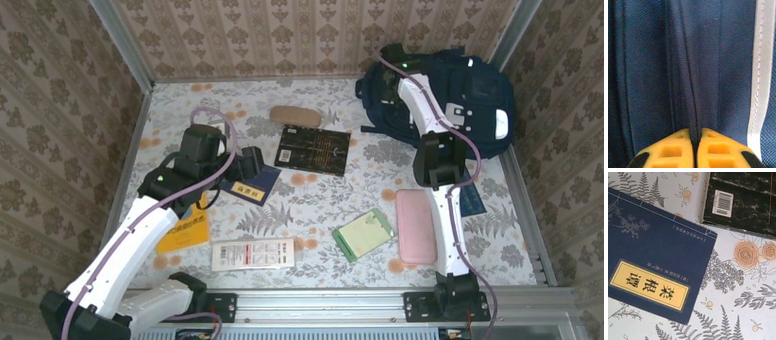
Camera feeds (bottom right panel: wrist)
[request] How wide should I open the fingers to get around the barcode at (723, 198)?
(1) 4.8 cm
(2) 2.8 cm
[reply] 2
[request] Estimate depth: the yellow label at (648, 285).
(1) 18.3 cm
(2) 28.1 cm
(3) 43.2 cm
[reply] 2
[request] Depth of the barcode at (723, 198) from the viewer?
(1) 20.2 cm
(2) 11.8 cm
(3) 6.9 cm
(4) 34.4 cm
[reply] 4
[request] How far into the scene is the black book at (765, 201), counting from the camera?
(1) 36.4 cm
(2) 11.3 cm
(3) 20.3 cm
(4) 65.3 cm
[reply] 1
